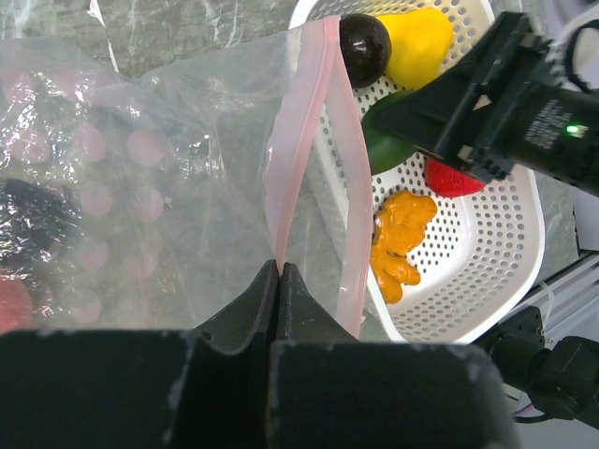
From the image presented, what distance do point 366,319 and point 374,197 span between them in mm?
138

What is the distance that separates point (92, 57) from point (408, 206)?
0.327m

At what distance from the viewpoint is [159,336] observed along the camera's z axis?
34 mm

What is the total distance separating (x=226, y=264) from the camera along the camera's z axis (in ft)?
1.130

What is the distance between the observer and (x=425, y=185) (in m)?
0.444

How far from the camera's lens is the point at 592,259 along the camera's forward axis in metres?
0.611

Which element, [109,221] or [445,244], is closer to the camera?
[109,221]

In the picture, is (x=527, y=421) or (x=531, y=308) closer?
(x=527, y=421)

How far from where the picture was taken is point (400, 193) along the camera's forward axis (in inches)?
15.90

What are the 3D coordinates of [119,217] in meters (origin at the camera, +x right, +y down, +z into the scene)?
(-0.149, -0.008, 0.303)

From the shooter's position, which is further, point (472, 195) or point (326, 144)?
point (472, 195)

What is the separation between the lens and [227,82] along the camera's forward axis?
0.336 metres

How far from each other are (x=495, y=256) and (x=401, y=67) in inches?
9.79

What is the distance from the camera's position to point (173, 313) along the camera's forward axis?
1.068ft

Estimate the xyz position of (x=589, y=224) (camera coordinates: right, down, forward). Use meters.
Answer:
(0.492, -0.005, 0.612)

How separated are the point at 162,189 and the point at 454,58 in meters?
0.341

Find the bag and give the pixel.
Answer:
(168, 187)

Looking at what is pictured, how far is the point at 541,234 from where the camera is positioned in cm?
40.7

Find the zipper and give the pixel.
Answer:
[299,140]
